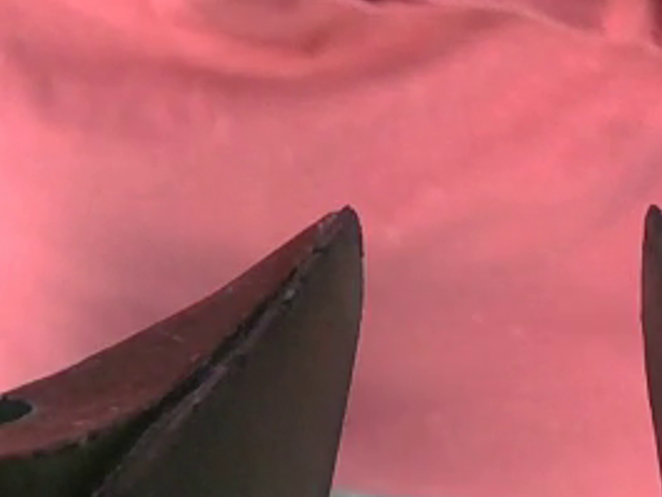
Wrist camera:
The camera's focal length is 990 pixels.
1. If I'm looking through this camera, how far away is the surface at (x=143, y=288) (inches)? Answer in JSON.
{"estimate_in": 11.1}
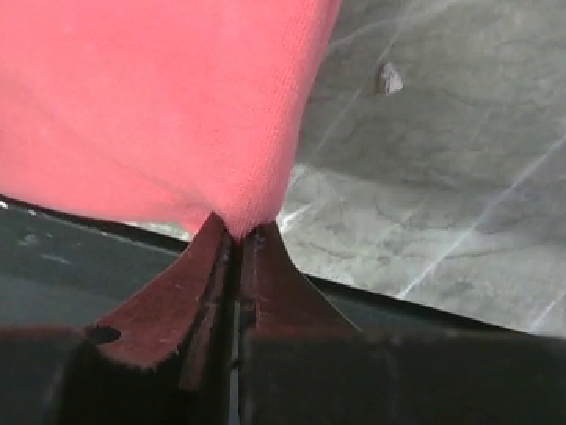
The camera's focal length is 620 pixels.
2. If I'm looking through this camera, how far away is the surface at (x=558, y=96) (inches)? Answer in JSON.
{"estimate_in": 6.2}
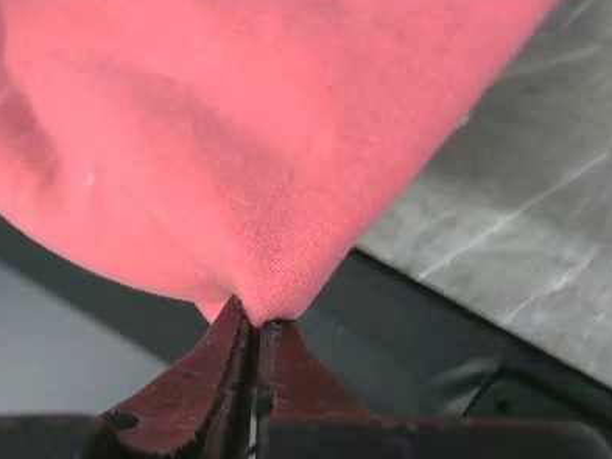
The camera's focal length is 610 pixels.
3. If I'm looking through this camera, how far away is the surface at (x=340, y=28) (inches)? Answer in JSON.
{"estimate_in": 7.0}
